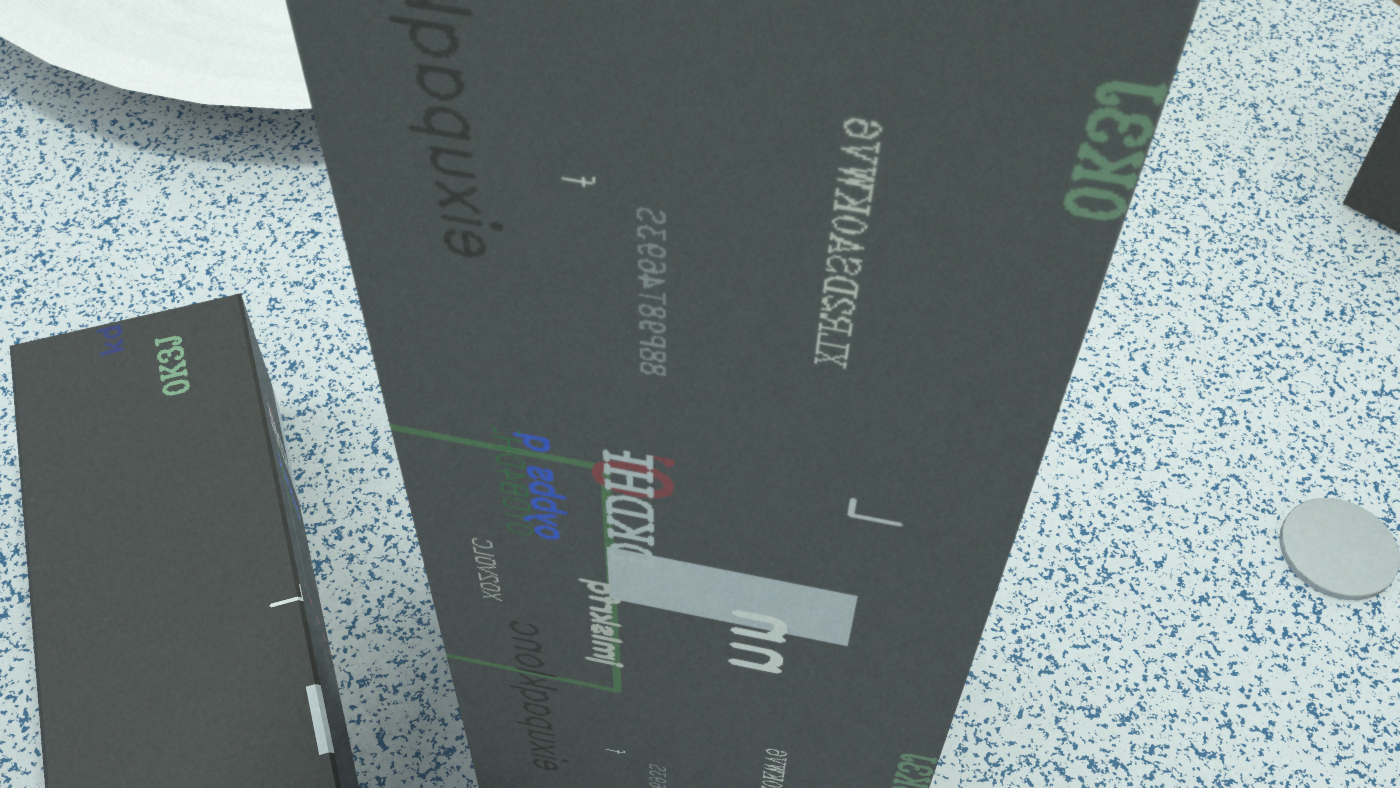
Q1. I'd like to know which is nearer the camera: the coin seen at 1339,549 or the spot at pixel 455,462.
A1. The spot at pixel 455,462.

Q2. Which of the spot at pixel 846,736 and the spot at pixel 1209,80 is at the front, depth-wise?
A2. The spot at pixel 846,736.

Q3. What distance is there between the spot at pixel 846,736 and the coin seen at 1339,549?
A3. About 6.3 inches.

